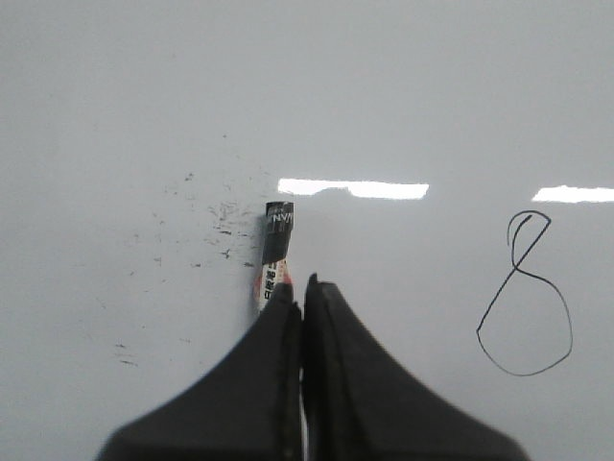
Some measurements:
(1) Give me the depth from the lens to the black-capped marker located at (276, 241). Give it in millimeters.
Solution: approx. 347 mm
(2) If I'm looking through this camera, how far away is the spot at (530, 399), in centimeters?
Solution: approx. 40.1 cm
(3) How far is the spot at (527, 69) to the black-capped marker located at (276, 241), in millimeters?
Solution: approx. 256 mm
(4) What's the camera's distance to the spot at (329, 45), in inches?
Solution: approx. 14.8 in
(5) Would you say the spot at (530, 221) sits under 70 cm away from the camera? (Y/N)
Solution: Y
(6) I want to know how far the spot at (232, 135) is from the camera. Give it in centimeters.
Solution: approx. 36.8 cm
